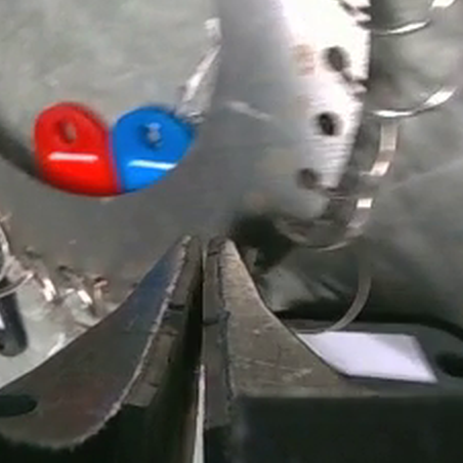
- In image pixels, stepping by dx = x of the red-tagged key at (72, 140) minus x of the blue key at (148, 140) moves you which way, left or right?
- Left.
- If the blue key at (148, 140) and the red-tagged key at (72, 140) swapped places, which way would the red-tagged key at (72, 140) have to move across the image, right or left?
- Right.
